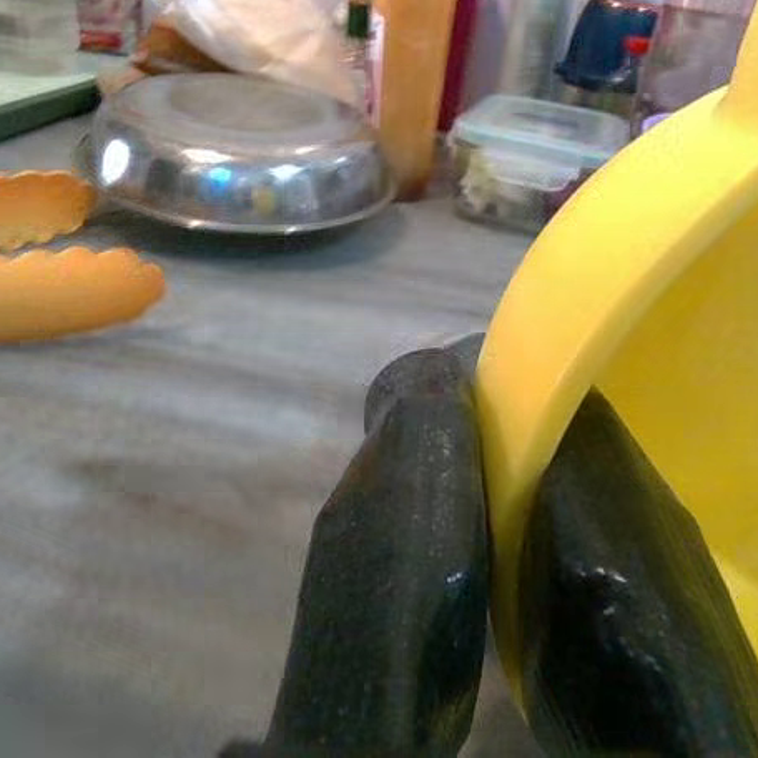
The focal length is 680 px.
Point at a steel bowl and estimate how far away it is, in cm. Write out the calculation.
Location: (220, 152)
Edges: (89, 140), (387, 167)
Apparent size = √((387 - 89)² + (167 - 140)²) = 299 px
Actual size ≈ 14.9 cm
Depth = focal length · actual size / apparent size = 680 · 14.9 / 299 = 33.9 cm
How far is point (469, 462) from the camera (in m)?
0.065
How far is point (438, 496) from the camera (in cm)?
6.1
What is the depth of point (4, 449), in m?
0.194
